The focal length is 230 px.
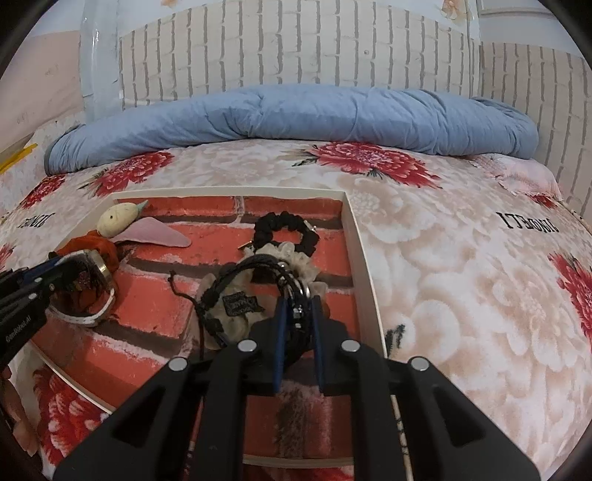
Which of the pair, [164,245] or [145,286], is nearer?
[145,286]

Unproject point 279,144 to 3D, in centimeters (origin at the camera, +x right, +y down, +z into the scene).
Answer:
(-4.1, -23.2, 50.5)

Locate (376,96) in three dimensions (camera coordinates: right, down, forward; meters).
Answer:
(0.230, -0.420, 0.529)

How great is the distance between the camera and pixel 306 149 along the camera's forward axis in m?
0.486

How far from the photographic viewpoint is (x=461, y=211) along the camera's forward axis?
0.908ft

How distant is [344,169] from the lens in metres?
0.367

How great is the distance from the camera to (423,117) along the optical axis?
48.6 centimetres

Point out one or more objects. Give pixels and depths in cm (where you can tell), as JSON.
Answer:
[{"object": "black cord bracelets", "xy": [255, 278]}, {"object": "cream scrunchie", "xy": [296, 265], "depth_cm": 14.8}]

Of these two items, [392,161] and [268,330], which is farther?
[392,161]

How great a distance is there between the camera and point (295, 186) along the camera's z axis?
0.307 m

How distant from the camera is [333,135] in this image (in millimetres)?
525

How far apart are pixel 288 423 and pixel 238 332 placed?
61 mm

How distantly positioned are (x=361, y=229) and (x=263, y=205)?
4.42 inches

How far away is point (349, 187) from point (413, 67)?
0.937 m

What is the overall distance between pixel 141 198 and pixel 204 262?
0.158 m

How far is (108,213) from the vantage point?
0.611ft

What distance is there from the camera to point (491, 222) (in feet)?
0.848

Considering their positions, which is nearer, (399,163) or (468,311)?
(468,311)
